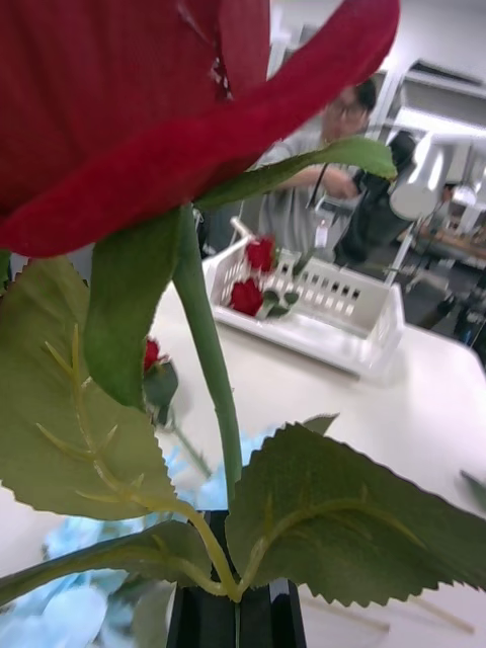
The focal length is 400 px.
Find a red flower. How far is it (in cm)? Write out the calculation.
Location: (247, 298)
Endpoints: (232, 292), (263, 300)
Size in pixels = √((263 − 232)² + (300 − 292)²) = 32 px
Physical size ≈ 6.2 cm
Distance from the camera = focal length × physical size / size in pixels = 400 × 6.2 / 32 = 77.5 cm
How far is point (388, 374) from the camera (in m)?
0.773
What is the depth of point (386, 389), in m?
0.723
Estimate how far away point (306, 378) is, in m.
0.687
